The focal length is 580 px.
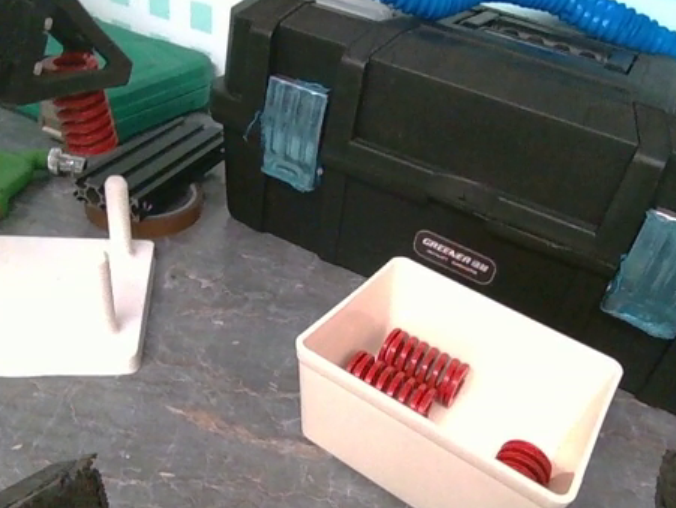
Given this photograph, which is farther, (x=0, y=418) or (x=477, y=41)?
(x=477, y=41)

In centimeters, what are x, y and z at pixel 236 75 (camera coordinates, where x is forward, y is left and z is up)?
(41.6, 7.1, 12.4)

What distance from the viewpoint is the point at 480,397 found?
35.8cm

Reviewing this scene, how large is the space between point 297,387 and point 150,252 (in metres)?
0.152

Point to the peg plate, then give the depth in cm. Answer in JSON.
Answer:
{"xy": [2, 307], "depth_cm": 35.6}

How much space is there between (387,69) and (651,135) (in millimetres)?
156

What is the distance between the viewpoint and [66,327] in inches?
13.77

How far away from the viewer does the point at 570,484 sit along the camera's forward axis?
239 mm

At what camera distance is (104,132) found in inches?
13.51

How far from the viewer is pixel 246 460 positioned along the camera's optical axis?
1.006ft

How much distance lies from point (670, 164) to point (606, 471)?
180 mm

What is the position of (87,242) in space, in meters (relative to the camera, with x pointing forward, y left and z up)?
(0.416, 0.176, 0.008)

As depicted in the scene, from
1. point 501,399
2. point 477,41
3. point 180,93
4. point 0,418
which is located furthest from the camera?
point 180,93

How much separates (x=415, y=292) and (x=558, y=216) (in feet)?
0.316

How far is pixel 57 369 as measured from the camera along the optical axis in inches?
13.16

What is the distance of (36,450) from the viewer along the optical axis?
29.5 centimetres

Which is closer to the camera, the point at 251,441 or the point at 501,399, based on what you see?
the point at 251,441

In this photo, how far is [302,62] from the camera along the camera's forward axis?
0.389 m
